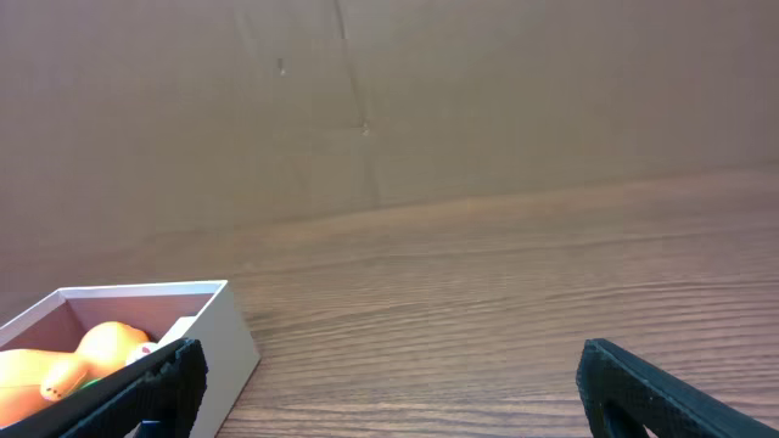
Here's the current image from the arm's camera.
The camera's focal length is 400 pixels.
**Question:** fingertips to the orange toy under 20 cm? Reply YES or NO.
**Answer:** NO.

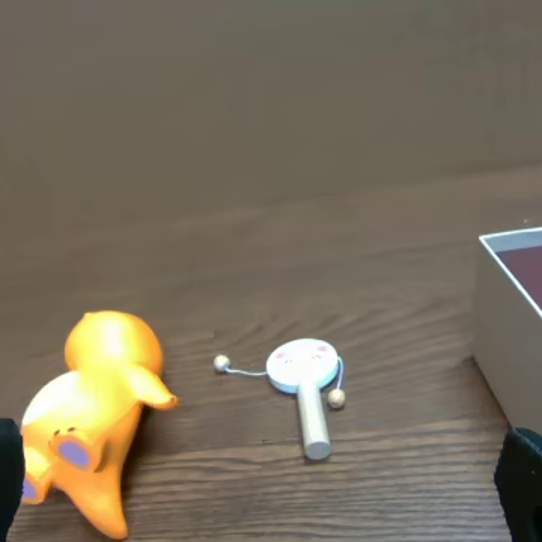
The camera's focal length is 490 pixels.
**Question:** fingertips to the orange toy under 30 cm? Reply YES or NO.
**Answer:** YES.

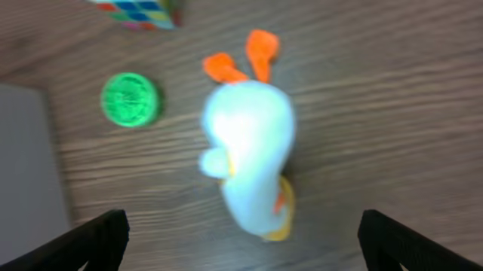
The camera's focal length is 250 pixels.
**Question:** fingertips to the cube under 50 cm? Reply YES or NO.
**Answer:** YES.

